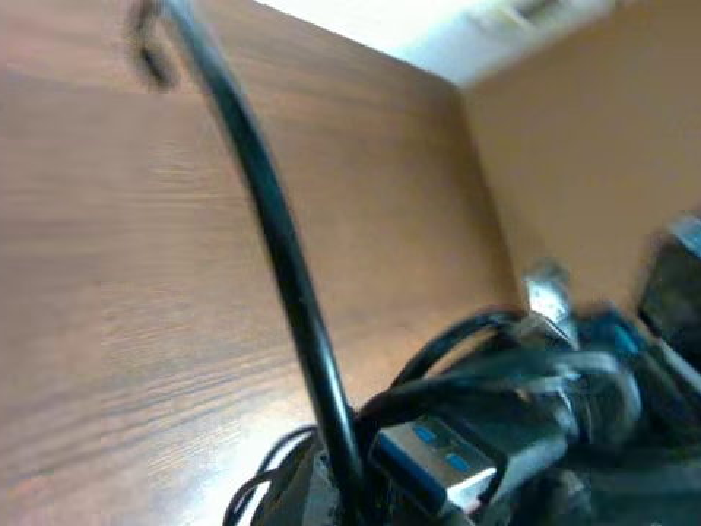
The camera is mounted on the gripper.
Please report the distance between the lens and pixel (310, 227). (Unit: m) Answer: 0.524 meters.
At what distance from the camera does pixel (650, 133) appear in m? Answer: 0.767 meters.
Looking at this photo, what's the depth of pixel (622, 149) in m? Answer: 0.795 meters.
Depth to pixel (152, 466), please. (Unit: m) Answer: 0.341 meters.
